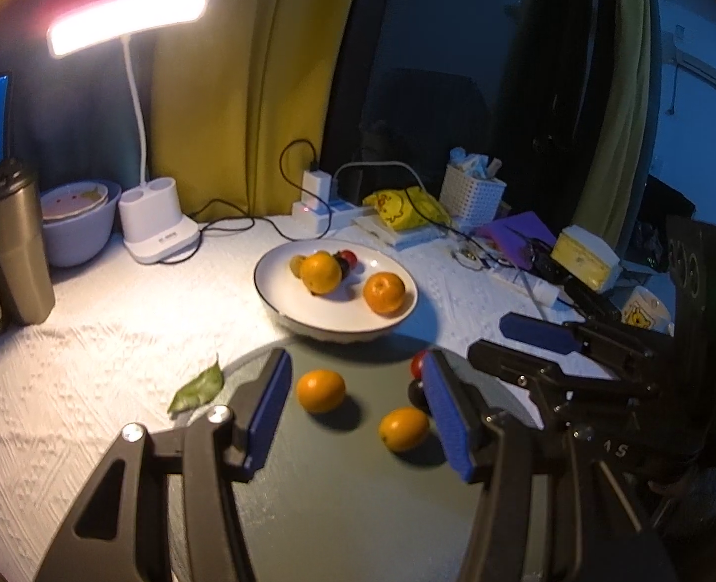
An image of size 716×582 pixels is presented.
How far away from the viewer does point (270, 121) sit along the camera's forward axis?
0.38 meters

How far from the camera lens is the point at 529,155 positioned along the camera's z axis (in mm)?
918

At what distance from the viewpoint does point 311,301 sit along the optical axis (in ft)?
1.05

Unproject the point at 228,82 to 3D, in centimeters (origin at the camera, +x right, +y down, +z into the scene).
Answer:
(-16.5, -26.5, 29.6)

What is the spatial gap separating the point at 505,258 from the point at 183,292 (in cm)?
48.2

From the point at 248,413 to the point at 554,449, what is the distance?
0.09m

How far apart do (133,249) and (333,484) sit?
359 millimetres

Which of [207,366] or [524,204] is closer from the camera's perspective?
[207,366]

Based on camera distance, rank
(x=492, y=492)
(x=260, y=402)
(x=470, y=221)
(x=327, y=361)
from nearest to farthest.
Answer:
(x=492, y=492) → (x=260, y=402) → (x=327, y=361) → (x=470, y=221)

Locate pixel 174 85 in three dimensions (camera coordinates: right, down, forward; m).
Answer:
(-0.236, -0.262, 0.271)

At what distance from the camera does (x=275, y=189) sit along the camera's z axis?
464 millimetres

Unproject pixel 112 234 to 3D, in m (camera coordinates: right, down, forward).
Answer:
(-0.372, -0.083, 0.343)

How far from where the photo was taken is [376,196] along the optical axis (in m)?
0.48

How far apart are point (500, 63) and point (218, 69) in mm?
791

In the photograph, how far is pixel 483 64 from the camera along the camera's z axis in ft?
1.97

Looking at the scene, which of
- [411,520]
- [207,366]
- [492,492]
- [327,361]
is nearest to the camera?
[492,492]

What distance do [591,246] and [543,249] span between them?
0.317 ft

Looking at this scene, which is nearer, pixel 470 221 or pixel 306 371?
pixel 306 371

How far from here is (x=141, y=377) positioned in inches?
7.91

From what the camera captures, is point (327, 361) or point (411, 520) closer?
point (411, 520)

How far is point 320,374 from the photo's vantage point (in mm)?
218

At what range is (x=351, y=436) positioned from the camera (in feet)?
0.69

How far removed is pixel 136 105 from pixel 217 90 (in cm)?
11.5
